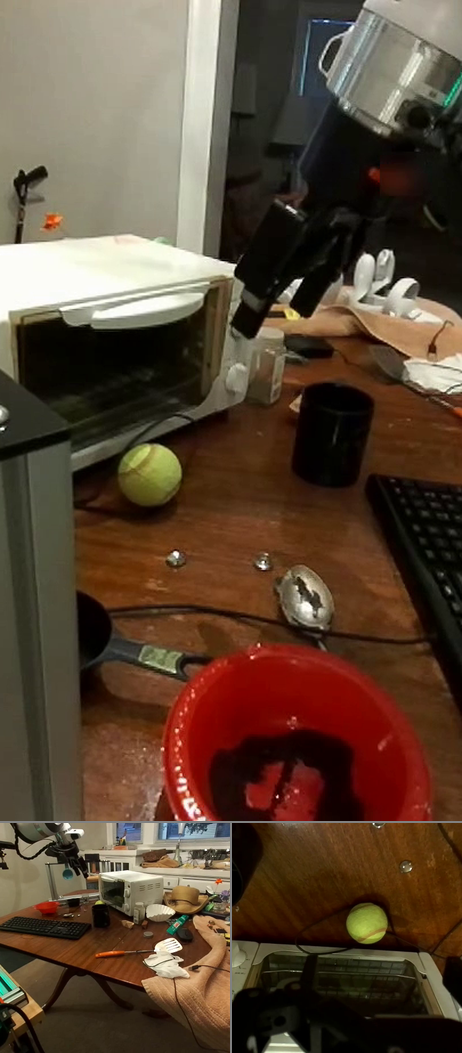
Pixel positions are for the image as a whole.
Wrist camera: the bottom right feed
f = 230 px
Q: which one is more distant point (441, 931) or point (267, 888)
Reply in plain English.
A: Of point (441, 931) and point (267, 888), the camera is farther from point (441, 931).
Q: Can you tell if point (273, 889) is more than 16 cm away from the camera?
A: yep
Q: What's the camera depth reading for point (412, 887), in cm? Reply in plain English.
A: The estimated depth of point (412, 887) from the camera is 37.0 cm.
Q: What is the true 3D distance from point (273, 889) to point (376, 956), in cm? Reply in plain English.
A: The Euclidean distance from point (273, 889) to point (376, 956) measures 20.2 cm.
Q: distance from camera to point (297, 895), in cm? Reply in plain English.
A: Point (297, 895) is at a depth of 36.4 cm.
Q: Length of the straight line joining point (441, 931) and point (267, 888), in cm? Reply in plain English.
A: A straight line from point (441, 931) to point (267, 888) would be 31.1 cm long.
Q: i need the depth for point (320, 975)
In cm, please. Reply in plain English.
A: From where the picture was taken, point (320, 975) is about 40.8 cm away.
